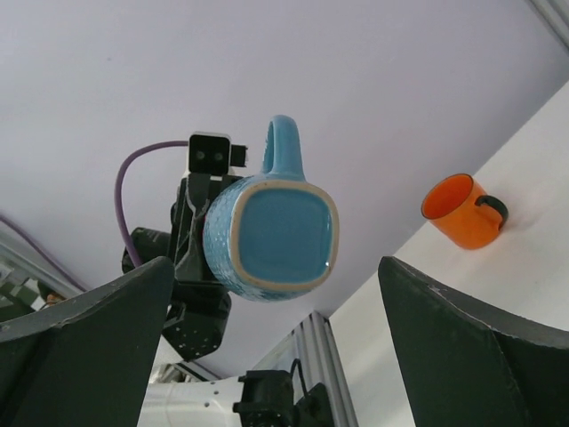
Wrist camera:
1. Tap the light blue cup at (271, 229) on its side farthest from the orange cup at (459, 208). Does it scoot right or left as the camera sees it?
Right
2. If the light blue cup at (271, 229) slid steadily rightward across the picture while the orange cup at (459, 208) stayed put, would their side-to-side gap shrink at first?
Yes
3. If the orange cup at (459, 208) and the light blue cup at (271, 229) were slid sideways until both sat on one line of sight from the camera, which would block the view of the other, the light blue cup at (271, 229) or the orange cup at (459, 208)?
The light blue cup
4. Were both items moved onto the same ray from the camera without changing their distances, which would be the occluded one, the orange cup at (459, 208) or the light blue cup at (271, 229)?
The orange cup
